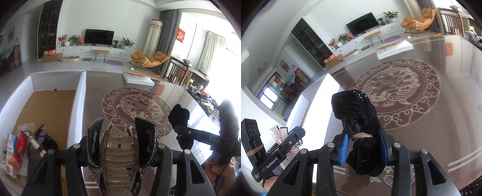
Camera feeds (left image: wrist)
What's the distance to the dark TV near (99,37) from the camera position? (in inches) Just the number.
90.8
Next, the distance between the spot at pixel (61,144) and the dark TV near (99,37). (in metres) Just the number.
3.078
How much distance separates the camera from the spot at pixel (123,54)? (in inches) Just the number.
105.1
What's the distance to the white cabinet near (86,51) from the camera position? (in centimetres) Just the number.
239.6
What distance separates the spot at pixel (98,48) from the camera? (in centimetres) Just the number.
240.6
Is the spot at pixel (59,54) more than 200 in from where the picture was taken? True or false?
false
